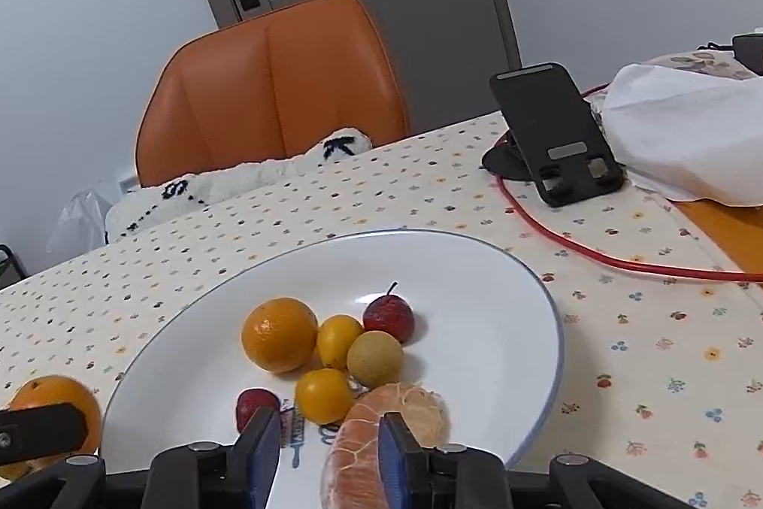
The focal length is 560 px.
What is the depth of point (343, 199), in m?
0.47
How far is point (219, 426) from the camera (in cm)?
26.7
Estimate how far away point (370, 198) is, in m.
0.45
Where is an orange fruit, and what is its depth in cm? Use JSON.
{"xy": [279, 329], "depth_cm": 26.7}
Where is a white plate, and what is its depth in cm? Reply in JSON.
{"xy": [483, 346], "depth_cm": 24.1}
